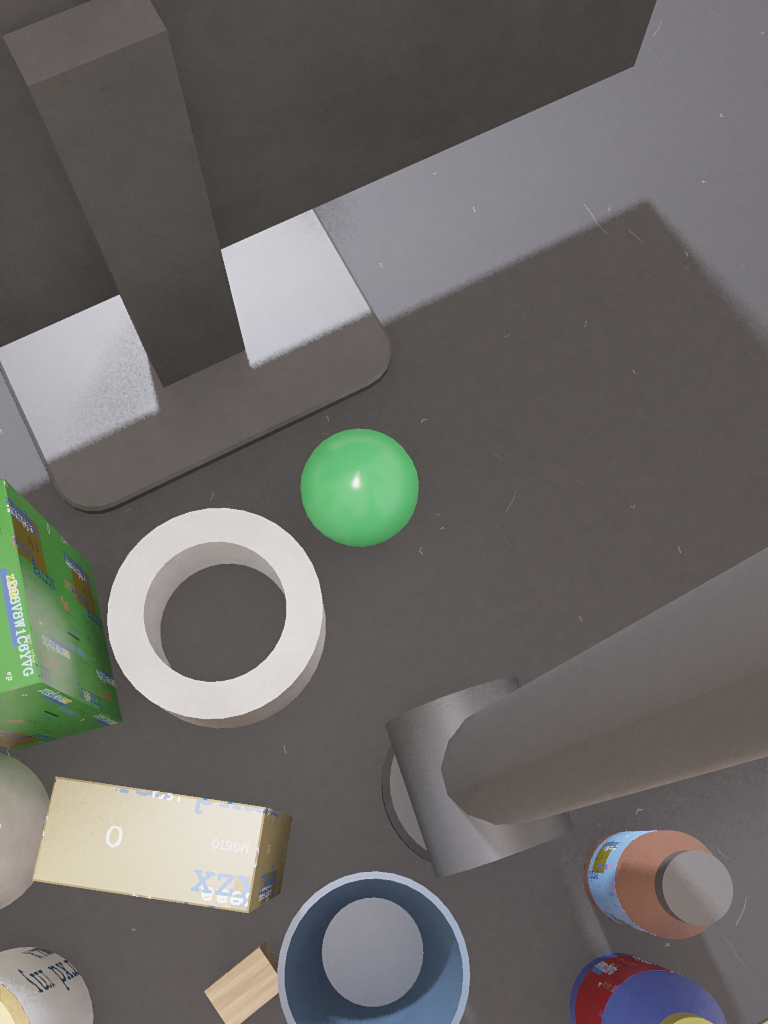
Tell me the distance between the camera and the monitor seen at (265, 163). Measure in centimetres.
54.2

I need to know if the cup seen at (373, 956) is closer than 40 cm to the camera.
No.

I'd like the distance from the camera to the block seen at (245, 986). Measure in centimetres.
52.6

